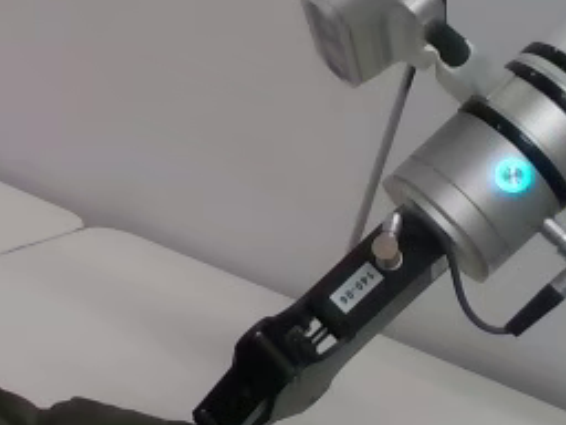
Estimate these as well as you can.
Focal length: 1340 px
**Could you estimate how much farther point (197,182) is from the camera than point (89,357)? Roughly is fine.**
~213 millimeters.

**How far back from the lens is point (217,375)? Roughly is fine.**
~743 millimeters.

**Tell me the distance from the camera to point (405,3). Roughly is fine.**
~564 millimeters.

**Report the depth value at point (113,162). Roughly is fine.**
~937 millimeters.

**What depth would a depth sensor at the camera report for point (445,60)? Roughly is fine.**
~575 millimeters.

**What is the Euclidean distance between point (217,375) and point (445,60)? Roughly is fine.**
~249 millimeters.

